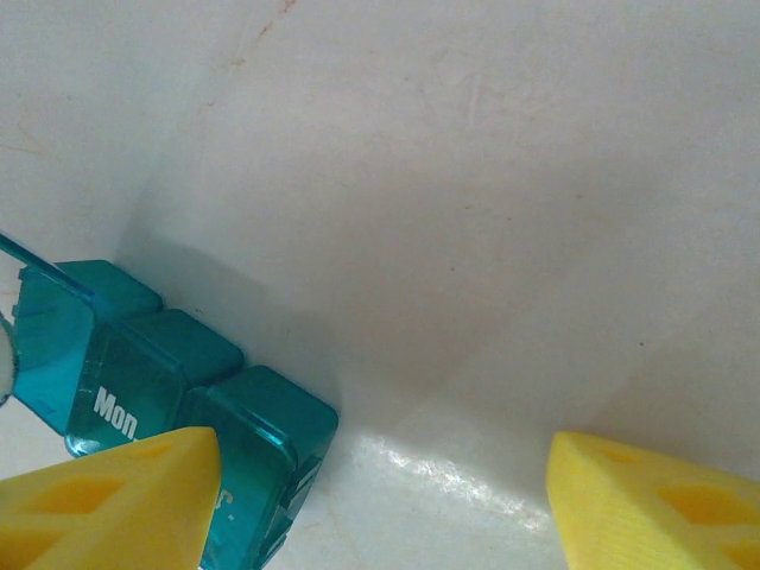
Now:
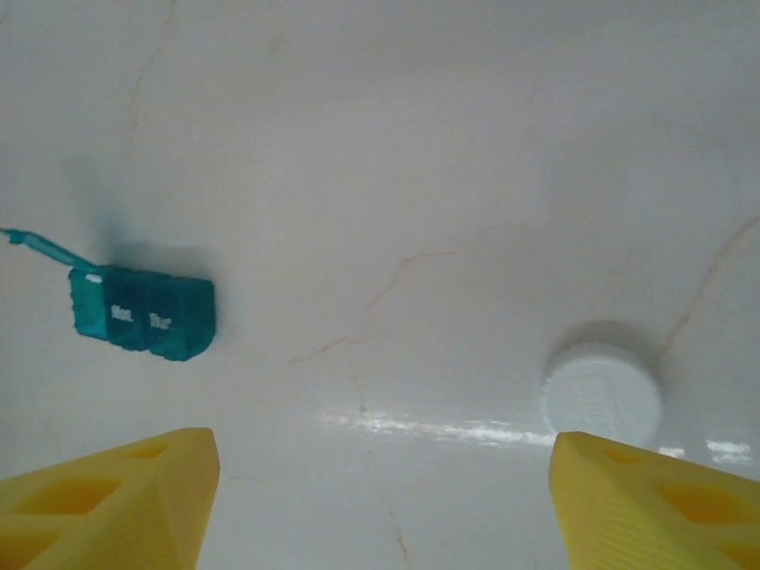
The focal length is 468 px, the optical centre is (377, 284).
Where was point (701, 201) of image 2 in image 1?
out of view
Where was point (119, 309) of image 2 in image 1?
[112, 403]
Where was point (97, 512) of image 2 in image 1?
on the gripper
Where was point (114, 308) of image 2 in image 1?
[105, 396]
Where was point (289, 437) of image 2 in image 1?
out of view
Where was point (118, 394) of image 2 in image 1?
hidden
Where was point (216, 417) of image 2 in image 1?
out of view
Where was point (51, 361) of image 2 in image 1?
out of view
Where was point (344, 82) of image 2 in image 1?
out of view
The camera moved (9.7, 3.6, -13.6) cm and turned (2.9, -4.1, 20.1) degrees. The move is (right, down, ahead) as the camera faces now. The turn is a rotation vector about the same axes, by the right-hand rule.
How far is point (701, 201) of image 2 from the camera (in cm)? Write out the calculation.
Same point in image 1: out of view, so can't triangulate
Depth ≈ 15.5 cm
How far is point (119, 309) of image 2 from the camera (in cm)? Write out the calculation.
Same point in image 1: (112, 403)
Lens distortion: small
Corrected for the turn = (112, 403) rotated by (-2.9, 4.1, -20.1) degrees = (209, 501)
Shift in y = 501 - 309 = 192 px
Pixels from centre = 501 - 284 = 217 px
Depth = (focal length · move down - pixels from centre · move ahead) / shift = (468 · 3.6 - 217 · (-13.6)) / 192 = (1684.8 - (-2951.2)) / 192 = 4636 / 192 = 24.1 cm
